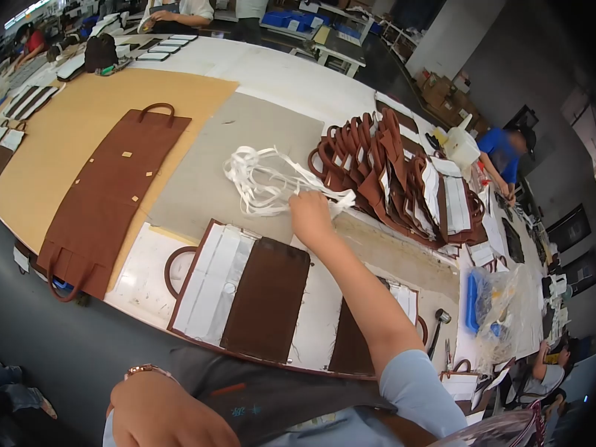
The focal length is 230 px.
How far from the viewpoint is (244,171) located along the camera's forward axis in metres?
0.463

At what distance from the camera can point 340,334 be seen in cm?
41.6

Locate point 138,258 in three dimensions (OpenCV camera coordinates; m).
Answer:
(-0.308, 0.067, 0.363)

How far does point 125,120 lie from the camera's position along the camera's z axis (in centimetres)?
48.1

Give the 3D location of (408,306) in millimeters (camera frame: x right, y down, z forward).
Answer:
(275, 200, 492)

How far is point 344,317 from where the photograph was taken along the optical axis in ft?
1.437

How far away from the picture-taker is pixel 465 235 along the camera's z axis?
0.570 metres

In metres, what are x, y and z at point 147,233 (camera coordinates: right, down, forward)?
(-0.300, 0.019, 0.387)

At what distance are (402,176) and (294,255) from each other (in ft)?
1.108

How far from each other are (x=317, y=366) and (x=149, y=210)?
46.7 centimetres

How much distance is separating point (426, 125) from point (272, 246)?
46.20 inches

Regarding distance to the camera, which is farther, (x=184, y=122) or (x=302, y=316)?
(x=184, y=122)

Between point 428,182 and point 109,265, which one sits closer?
point 109,265

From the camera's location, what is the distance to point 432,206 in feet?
1.805

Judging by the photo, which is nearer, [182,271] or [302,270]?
[182,271]

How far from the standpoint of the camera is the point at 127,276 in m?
0.341

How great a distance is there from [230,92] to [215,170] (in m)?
0.366

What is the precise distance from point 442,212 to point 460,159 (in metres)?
0.594

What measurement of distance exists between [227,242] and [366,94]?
38.14 inches

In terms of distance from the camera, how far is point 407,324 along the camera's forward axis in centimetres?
29.6

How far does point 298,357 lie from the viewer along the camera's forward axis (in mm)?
371

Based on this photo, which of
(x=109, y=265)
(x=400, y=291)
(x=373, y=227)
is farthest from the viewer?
(x=373, y=227)

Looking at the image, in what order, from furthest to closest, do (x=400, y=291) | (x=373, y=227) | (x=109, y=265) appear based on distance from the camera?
(x=373, y=227) > (x=400, y=291) > (x=109, y=265)
